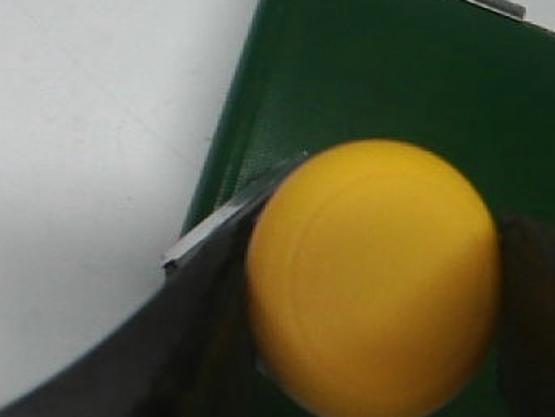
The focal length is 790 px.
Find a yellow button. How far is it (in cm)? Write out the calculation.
Position in the image: (370, 280)
Edge pixels: (246, 284), (499, 284)
Size in the image = 499 − 246 = 253 px
Physical size ≈ 3.7 cm
Depth = focal length × physical size ÷ size in the image = 790 × 3.7 ÷ 253 = 11.6 cm
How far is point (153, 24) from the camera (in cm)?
28.1
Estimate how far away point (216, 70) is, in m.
0.29
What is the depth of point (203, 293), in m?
0.10
